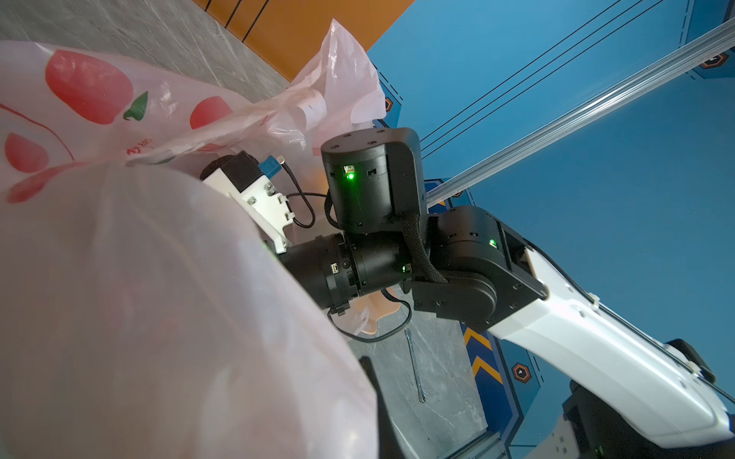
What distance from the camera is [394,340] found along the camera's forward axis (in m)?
0.516

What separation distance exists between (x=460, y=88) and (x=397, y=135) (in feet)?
2.130

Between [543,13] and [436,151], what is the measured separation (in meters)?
0.396

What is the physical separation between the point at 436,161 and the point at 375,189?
81.1 centimetres

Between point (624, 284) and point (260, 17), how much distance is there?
1009 millimetres

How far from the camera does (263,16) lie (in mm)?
512

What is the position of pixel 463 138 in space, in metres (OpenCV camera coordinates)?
(0.341, -0.265, 0.839)

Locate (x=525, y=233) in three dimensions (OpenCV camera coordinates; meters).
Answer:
(0.525, 0.026, 0.810)

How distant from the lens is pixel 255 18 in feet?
1.685

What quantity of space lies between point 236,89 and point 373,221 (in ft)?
1.367

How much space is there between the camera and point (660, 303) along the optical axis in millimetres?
588

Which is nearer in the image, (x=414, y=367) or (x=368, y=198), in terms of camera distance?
(x=368, y=198)

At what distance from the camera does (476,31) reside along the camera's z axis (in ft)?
1.936

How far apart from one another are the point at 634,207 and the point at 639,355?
71.2 centimetres

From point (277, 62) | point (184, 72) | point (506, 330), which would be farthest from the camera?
point (277, 62)

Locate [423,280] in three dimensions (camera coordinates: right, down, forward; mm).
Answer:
(46, 36, 180)

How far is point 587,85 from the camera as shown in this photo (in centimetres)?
73.0

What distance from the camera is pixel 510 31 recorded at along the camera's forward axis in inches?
23.55

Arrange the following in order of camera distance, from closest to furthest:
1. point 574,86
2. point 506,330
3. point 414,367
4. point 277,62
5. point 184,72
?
point 506,330
point 184,72
point 414,367
point 277,62
point 574,86

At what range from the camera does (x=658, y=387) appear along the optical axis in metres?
0.185

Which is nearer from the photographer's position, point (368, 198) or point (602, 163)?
point (368, 198)

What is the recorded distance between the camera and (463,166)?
0.954 metres

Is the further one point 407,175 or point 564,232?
point 564,232
